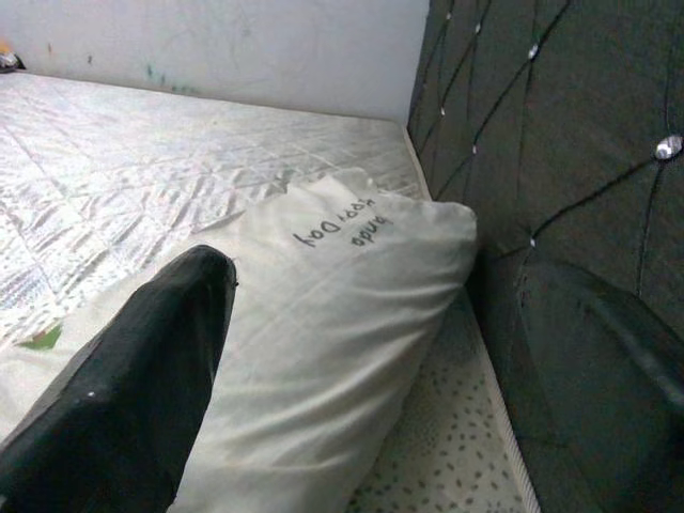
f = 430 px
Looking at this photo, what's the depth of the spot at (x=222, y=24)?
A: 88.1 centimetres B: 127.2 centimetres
B

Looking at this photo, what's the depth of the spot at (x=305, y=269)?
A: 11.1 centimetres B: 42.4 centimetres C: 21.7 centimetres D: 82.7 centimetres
B

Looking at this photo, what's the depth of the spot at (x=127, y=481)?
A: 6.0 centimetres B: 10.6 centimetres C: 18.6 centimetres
A

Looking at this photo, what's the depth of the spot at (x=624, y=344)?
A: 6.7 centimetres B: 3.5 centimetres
A

